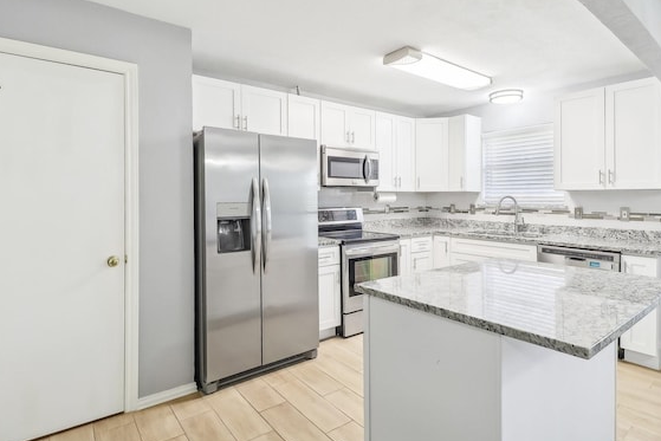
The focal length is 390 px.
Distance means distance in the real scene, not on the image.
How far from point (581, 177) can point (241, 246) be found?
3084 mm

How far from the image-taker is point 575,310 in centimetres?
132

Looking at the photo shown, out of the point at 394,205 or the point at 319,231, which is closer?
the point at 319,231

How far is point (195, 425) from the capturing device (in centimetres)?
231

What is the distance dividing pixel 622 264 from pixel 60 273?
12.7 ft

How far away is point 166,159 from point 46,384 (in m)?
1.46

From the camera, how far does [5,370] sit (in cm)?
210

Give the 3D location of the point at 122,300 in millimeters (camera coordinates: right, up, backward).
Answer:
(-1275, -493, -2410)

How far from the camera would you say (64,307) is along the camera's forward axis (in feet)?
7.37

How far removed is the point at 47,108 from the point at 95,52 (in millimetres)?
425

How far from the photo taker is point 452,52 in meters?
3.02

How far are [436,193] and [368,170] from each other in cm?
148

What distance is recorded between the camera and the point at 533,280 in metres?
1.76

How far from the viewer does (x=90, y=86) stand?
228 cm

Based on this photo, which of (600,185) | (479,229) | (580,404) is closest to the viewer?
(580,404)

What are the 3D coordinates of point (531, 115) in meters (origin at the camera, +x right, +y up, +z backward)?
(2.20, 1.15, -4.21)

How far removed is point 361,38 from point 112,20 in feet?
5.22

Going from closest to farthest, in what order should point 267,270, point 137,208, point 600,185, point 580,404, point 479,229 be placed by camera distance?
1. point 580,404
2. point 137,208
3. point 267,270
4. point 600,185
5. point 479,229

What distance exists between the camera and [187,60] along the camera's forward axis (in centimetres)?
261

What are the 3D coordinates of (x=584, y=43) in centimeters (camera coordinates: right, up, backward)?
(188, 131, -284)

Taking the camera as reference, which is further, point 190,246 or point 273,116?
point 273,116

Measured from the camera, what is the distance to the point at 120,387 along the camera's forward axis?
2.42 meters

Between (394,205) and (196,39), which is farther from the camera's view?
(394,205)
